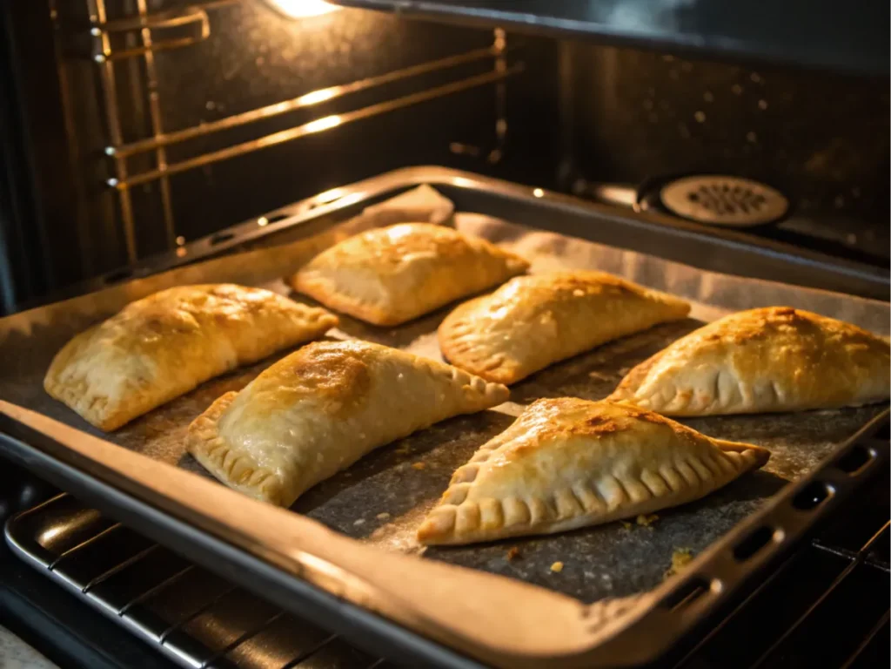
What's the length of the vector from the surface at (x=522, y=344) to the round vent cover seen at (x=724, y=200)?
21.1 cm.
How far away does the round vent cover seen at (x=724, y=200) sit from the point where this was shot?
92.6 cm.
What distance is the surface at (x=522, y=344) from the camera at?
77.7 cm.
